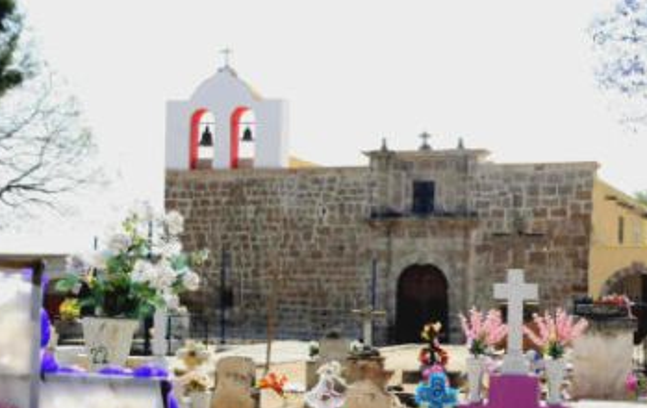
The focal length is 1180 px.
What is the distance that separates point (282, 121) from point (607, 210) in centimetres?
990

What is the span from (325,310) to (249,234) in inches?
130

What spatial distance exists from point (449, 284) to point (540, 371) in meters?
19.5

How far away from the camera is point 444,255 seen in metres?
32.6

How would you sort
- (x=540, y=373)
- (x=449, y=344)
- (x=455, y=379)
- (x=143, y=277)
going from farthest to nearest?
(x=449, y=344) > (x=455, y=379) > (x=540, y=373) > (x=143, y=277)

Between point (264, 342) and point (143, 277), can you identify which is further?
point (264, 342)

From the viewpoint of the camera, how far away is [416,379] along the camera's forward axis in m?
18.3

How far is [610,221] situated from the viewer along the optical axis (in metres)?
35.1

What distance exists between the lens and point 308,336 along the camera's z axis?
112ft

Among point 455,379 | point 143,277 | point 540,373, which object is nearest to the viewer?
point 143,277

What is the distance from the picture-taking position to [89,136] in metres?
24.8

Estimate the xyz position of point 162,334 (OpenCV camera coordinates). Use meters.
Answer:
(-1.48, 1.20, 10.95)

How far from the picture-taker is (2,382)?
3.48 m

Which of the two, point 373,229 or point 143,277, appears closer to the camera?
point 143,277

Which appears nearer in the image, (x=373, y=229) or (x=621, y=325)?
(x=621, y=325)

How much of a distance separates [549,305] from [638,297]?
4054mm

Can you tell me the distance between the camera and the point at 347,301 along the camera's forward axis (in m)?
33.9

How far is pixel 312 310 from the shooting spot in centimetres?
3450

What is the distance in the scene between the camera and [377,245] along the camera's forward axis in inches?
1315

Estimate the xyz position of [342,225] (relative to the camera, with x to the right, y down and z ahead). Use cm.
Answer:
(54, 62, 3410)

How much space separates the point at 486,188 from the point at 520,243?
1801 mm

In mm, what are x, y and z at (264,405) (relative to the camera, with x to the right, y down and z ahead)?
(-797, 2708, 15902)

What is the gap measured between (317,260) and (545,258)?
265 inches
